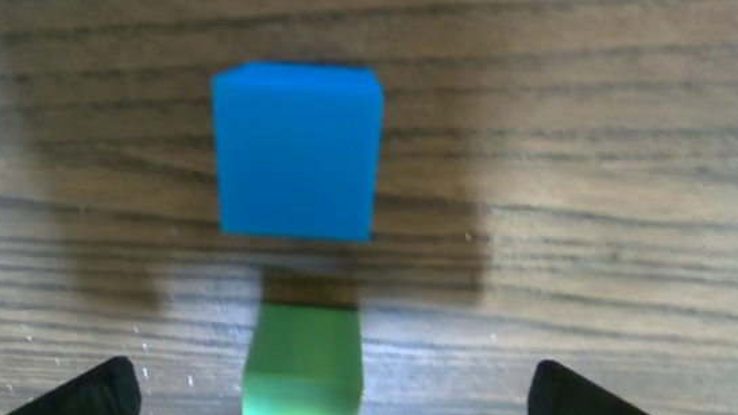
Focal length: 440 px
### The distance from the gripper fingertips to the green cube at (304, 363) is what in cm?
Approx. 0.9 centimeters.

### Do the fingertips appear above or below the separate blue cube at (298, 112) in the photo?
Below.

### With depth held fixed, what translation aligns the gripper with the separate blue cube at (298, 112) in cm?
Left by 0.6 centimeters, then up by 6.0 centimeters.

